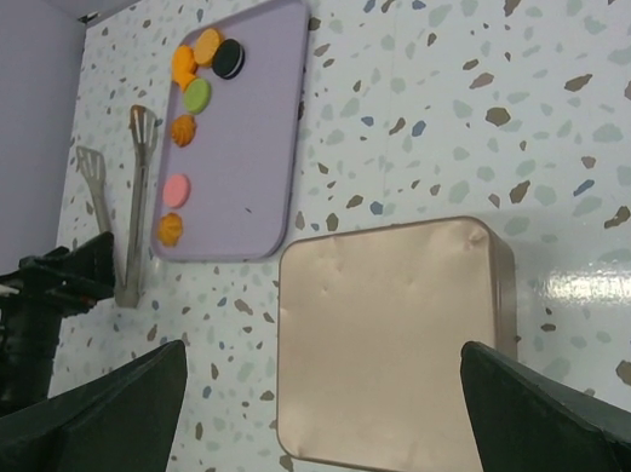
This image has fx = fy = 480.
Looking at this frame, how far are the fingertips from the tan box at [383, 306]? 211mm
